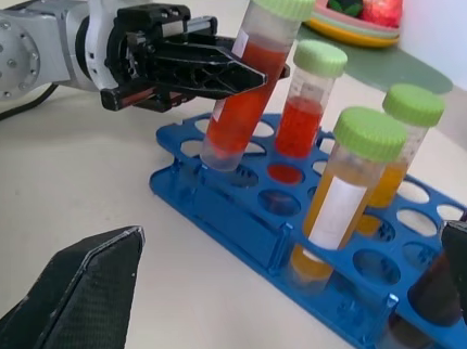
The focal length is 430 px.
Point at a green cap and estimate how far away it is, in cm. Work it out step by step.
Position in the image: (368, 131)
Edges: (338, 120), (402, 148)
Size in pixels = sqrt((402 - 338)^2 + (148 - 120)^2) = 70 px
Real size: about 3.2 cm
Depth = focal length * real size / size in pixels = 430 * 3.2 / 70 = 19.7 cm
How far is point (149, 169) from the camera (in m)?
0.33
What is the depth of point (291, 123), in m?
0.30
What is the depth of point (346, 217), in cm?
22.4
